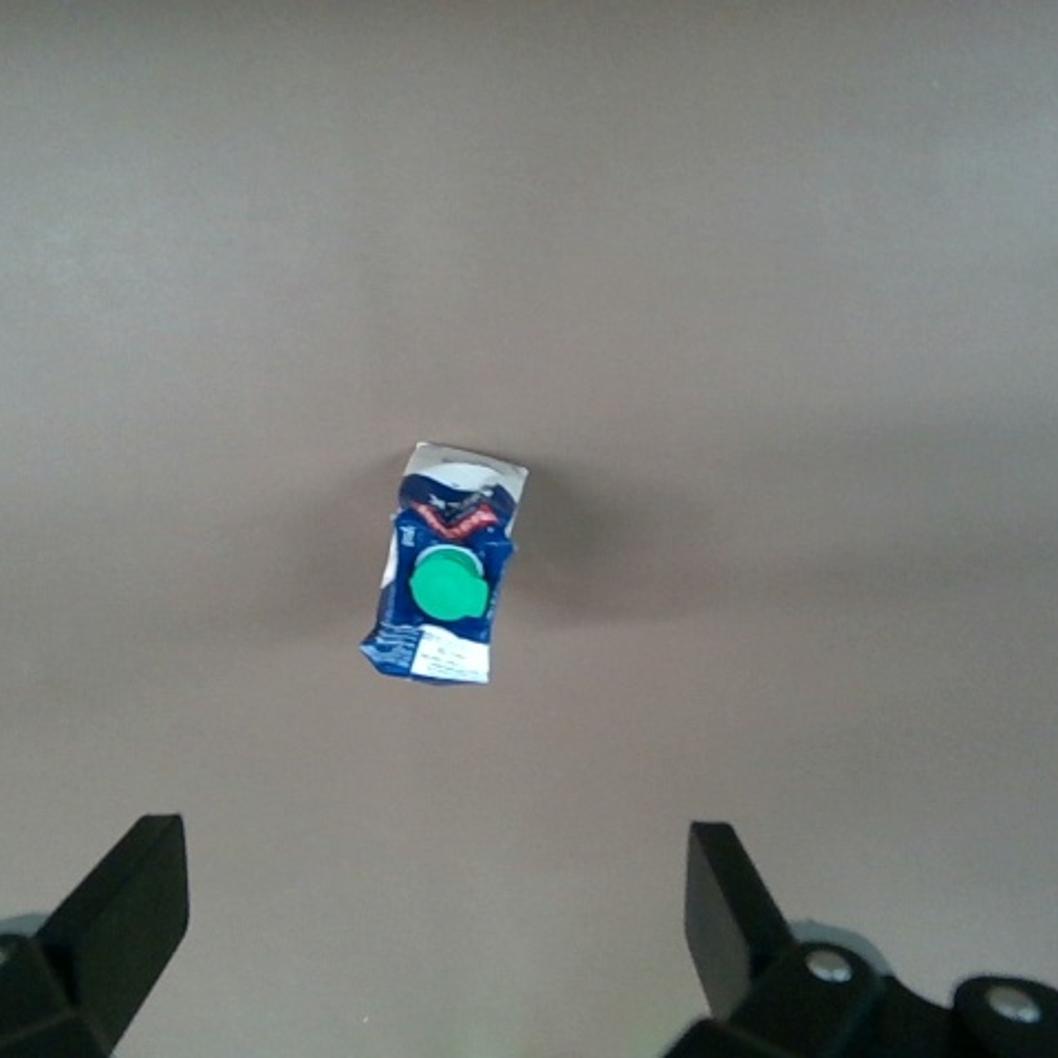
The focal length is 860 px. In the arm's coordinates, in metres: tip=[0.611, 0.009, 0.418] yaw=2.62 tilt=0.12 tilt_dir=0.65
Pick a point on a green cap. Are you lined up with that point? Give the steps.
Green cap: pixel (448, 585)
Where the gripper would land: (496, 546)
Error right in the image ≈ -0.021 m
Error up in the image ≈ -0.013 m
Image right, in the arm's axes = (cos(yaw), sin(yaw)) = (cos(2.62), sin(2.62)) = (-0.867, 0.498)
Image up, in the arm's axes = (-sin(yaw), cos(yaw)) = (-0.498, -0.867)
Move = error right × image right + error up × image up = -0.021 × (-0.867, 0.498) + (-0.013) × (-0.498, -0.867) = (0.025, 0.001) m
Goal = tip + move = (0.611, 0.009) + (0.025, 0.001) = (0.636, 0.010) m
Length of the move = √(0.025² + 0.001²) = 0.025 m
Lined up (within 0.02 m)? 0.025 ≥ 0.02, so no
